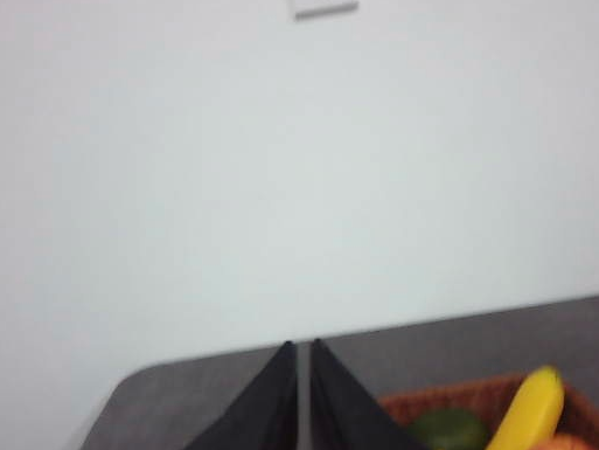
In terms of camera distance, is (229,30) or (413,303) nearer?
(229,30)

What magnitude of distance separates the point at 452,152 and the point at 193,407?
48.6cm

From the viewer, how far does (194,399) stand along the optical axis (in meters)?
0.69

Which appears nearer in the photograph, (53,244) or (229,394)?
(229,394)

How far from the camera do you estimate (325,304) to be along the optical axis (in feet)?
2.57

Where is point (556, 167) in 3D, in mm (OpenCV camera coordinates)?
(367, -82, 758)

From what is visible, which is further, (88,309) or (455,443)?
(88,309)

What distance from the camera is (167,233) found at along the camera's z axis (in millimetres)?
749

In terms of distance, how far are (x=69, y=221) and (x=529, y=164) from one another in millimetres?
650

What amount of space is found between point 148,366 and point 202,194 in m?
0.28

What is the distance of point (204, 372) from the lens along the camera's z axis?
750 mm

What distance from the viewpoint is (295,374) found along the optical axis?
0.11 metres

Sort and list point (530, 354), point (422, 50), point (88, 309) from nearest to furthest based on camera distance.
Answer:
point (530, 354), point (422, 50), point (88, 309)

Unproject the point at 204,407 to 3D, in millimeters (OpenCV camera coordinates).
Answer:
(-118, 228, 665)

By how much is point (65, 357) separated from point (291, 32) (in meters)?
0.56

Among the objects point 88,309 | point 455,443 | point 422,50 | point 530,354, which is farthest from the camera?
point 88,309

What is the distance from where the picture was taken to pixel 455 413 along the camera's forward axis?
0.47 metres

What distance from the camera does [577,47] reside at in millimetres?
722

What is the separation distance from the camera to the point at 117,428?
2.135ft

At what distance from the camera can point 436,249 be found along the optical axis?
0.78 m

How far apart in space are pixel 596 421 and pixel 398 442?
0.44 meters

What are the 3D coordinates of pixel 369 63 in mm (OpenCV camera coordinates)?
(94, -215, 710)

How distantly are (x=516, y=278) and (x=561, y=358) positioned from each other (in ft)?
0.55
